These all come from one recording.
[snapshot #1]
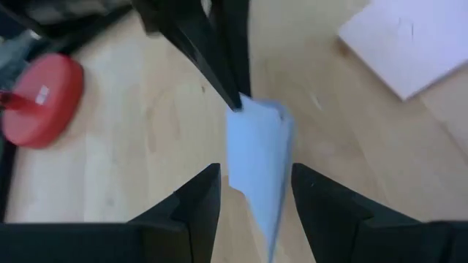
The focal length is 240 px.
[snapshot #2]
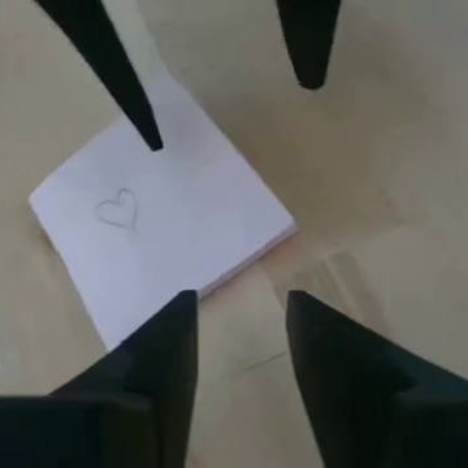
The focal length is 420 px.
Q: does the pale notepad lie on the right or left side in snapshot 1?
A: right
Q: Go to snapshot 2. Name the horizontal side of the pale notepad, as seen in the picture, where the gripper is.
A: right
